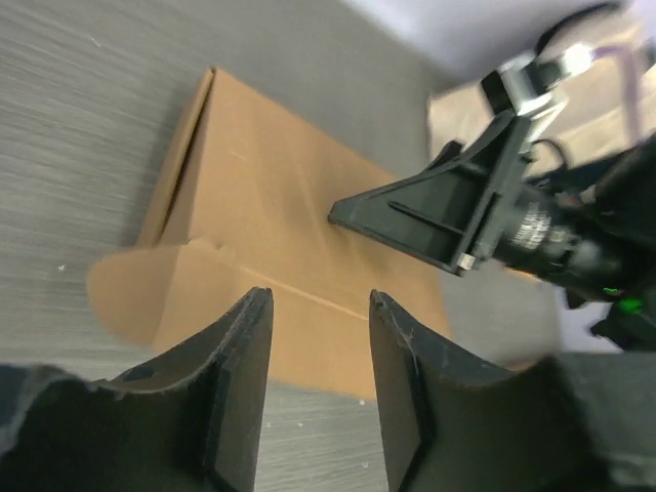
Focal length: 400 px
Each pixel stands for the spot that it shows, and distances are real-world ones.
Between the point at (447,247) and the point at (300,83), the distance is 307 millimetres.
Of the point at (52,95) and the point at (300,83), the camera is farther from the point at (300,83).
The range offset of the point at (73,198) beyond the point at (447,247) is 46 millimetres.
The point at (445,108) is at a depth of 604 millimetres.
The point at (641,239) has a depth from the camera of 245 millimetres.
